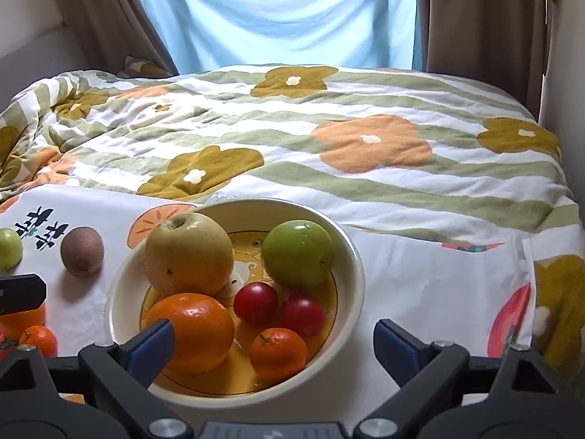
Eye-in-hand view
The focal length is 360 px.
- The bowl at column 247, row 220 stays put while the large orange at column 204, row 329 is moved to it. Is that move closer to the camera or farther from the camera?
= farther
- Which way, left or right, should the green fruit at column 297, row 252 be dragged across the image to reach the large orange at column 204, row 329?
= left
- On the screen, which way vertically is the small orange at column 279, row 350 from the bowl at column 247, row 220? Up or down?
= down
- relative to the green fruit at column 297, row 252, is the large orange at column 204, row 329 down or up in the photo
= down
- Is the green fruit at column 297, row 252 over 0.088 metres across? Reply YES or NO.
= NO
- The bowl at column 247, row 220 stays put; to reach it, must the small orange at column 279, row 350 move farther from the camera or closer to it?
= farther
